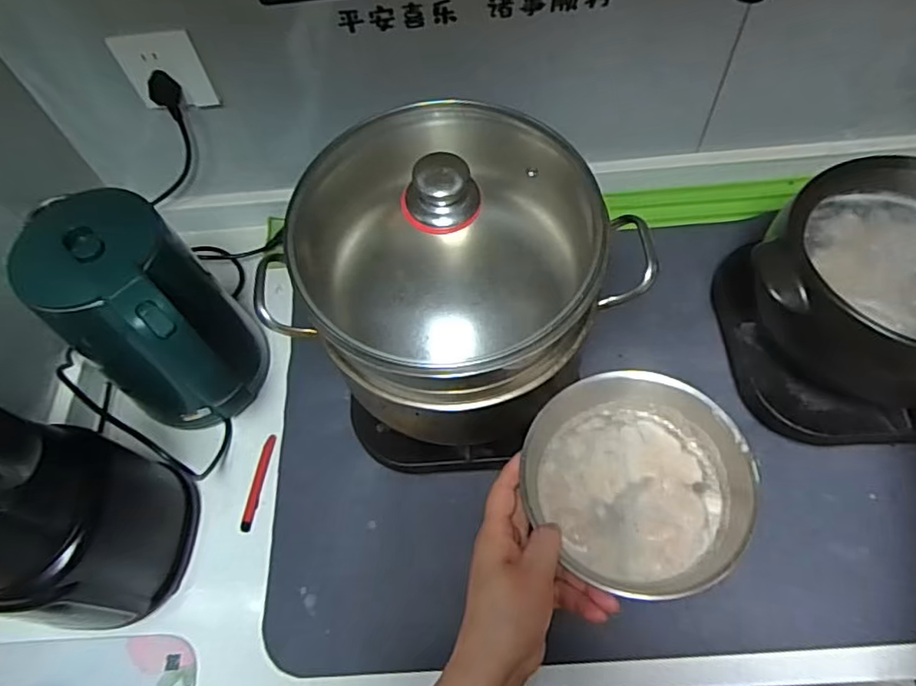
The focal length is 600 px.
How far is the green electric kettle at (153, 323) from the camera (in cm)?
61.1
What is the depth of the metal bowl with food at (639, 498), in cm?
46.2
